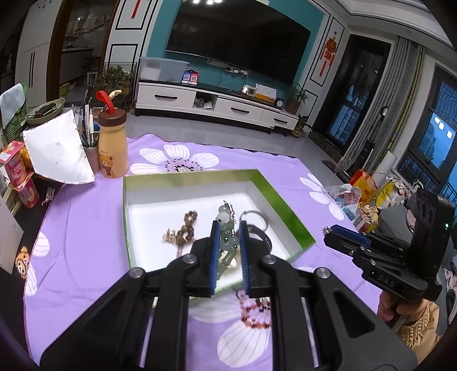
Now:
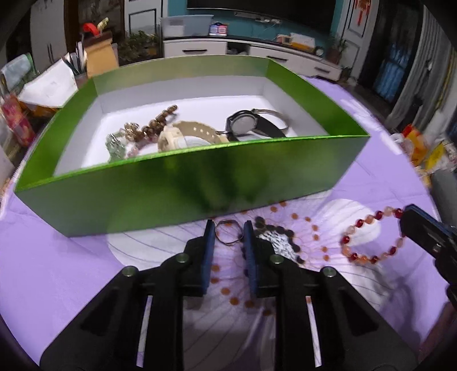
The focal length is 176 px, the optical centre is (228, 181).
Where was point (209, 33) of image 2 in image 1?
[182, 80]
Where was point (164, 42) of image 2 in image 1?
[139, 84]
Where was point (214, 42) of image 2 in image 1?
[185, 91]
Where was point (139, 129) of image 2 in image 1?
[170, 229]
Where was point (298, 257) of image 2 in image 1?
hidden
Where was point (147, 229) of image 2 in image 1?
[206, 301]
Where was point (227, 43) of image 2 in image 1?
[196, 92]
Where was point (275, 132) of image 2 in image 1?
[261, 235]
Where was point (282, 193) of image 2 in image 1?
hidden
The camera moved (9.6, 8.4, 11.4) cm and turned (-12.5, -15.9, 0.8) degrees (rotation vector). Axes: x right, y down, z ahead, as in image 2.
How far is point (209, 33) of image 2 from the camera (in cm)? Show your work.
Match in image 1: (182, 80)
Lens distortion: too large to triangulate
Depth by eye ≈ 122.5 cm
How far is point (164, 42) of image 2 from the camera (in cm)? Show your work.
Match in image 1: (139, 84)
Lens distortion: too large to triangulate
Depth by eye ≈ 116.7 cm
